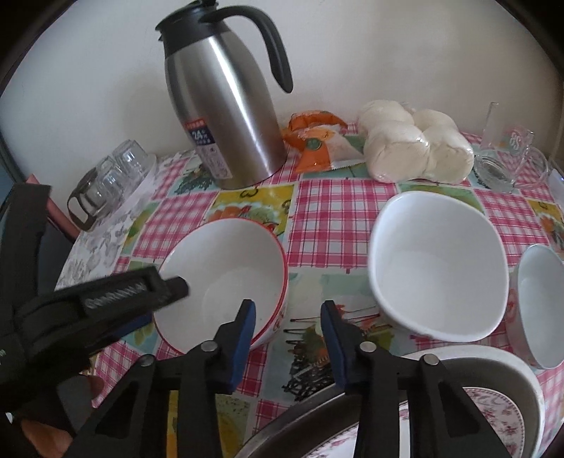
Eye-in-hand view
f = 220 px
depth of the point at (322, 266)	200 millimeters
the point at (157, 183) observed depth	389 millimeters
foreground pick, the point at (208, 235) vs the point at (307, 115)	the point at (208, 235)
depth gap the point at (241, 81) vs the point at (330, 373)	46 millimeters
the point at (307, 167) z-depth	250 millimeters
